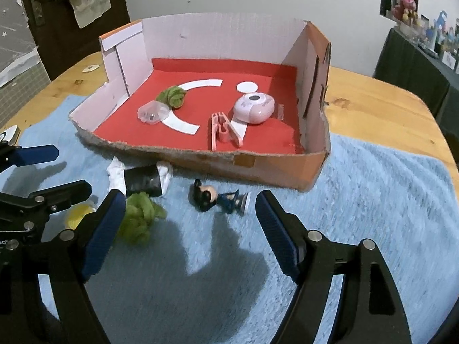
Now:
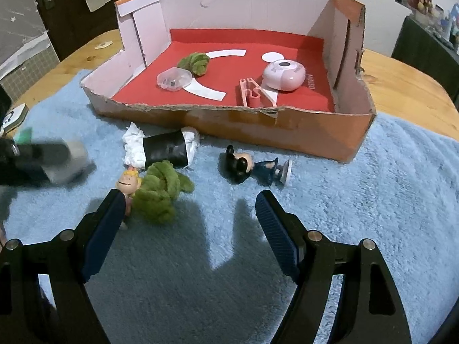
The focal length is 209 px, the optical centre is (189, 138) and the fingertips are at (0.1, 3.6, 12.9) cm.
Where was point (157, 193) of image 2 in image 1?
[135, 220]
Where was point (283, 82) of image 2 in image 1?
[252, 116]
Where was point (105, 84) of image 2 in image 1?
[91, 116]
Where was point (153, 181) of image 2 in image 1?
[132, 210]
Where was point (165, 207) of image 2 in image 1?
[142, 231]
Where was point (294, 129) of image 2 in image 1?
[252, 167]
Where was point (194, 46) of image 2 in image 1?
[174, 76]
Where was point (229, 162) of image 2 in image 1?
[196, 193]
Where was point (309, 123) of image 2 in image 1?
[263, 163]
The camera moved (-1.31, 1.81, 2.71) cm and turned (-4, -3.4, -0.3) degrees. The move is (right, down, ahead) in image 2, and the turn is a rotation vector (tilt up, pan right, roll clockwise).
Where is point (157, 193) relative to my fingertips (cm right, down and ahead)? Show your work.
Same point in image 1: (135, 220)
Lens distortion: small
Without the rotation = (135, 220) rotated by (4, 3.4, 0.3) degrees = (149, 202)
Shift in y = 202 - 193 = 9 px, too small to triangulate
Depth by eye ≈ 13.3 cm
Right of the camera ≈ -2.1 cm
Down from the camera ≈ 3.7 cm
Offset = (right, down, depth) - fingertips = (-2.1, 3.7, 13.3) - (0.1, 3.6, 12.9) = (-2.2, 0.1, 0.4) cm
Between the fingers? maybe
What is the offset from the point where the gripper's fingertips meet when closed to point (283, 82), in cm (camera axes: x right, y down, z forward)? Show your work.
Same point in image 1: (252, 116)
Lens distortion: too large to triangulate
Depth by eye ≈ 19.3 cm
Right of the camera ≈ 9.7 cm
Down from the camera ≈ -5.7 cm
Offset = (right, down, depth) - fingertips = (9.7, -5.7, 19.3) - (0.1, 3.6, 12.9) = (9.6, -9.3, 6.4) cm
Between the fingers? no
